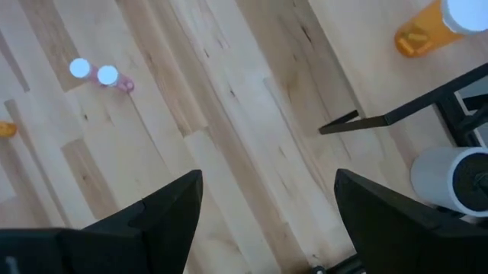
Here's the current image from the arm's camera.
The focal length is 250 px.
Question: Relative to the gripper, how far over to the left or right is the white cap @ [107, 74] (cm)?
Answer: Close to 19.6 cm to the left.

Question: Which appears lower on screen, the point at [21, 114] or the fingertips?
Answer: The fingertips are lower in the photo.

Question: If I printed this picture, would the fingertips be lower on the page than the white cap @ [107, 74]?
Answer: Yep.

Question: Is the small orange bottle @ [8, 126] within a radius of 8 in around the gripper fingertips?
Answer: nope

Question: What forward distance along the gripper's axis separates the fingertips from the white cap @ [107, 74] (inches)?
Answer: It's 9.5 in.

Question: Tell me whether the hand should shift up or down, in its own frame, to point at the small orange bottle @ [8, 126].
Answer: Move down.

